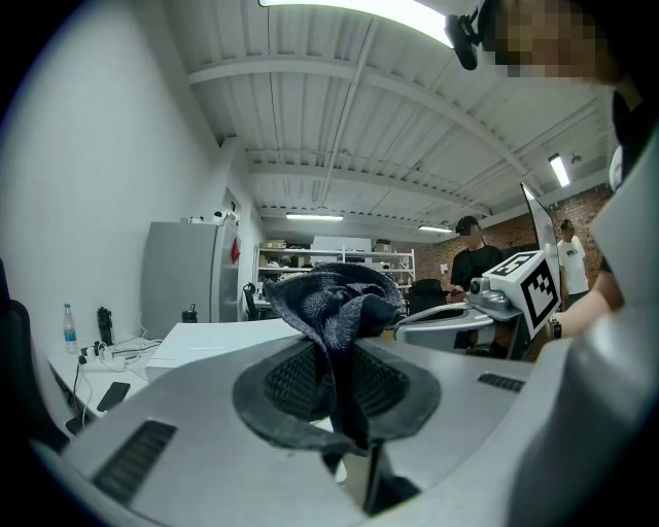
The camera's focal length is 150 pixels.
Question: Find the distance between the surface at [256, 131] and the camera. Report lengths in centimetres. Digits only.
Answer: 149.8

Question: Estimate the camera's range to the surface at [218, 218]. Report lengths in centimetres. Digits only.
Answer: 96.9

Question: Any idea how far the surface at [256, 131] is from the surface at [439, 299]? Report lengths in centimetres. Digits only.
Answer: 285.9

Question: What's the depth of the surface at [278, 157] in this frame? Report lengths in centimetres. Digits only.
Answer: 201.0

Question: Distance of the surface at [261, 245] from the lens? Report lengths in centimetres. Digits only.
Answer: 327.1

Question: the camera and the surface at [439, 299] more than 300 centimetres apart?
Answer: Nope.

